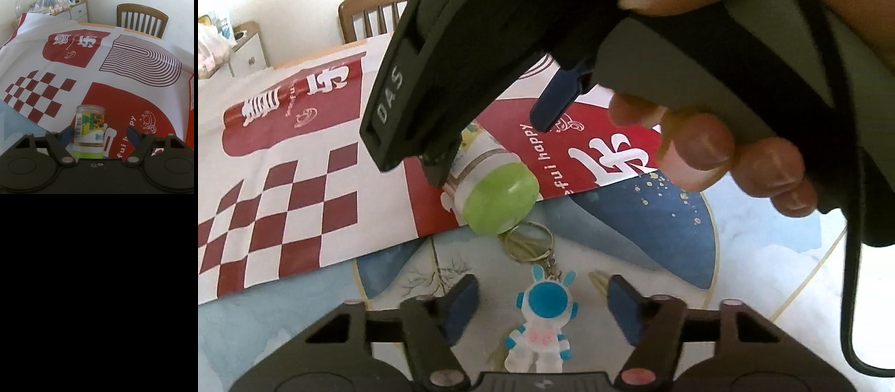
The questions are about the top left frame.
I want to know how far the red-and-white patterned mat at (x=58, y=71) is from the camera. Use inches. Tell me briefly.

About 10.6 inches from the camera.

What's the additional depth of the surface at (x=54, y=115) compared with the surface at (x=88, y=143)? Use inches. Tell me briefly.

Roughly 2.9 inches farther from the camera.

What's the camera's distance to the surface at (x=78, y=175)? Use inches. Tell me briefly.

Approximately 1.7 inches.

how far away is the red-and-white patterned mat at (x=58, y=71) from the surface at (x=66, y=87)
Use inches. Tell me briefly.

Best guess: 2.4 inches.

Estimate the distance between the camera and the surface at (x=145, y=147). Use inches. Tell me briefly.

About 2.6 inches.

Tell me how far it is between the surface at (x=44, y=108) and the surface at (x=78, y=175). Use inches. Tell me briefly.

That's roughly 8.0 inches.

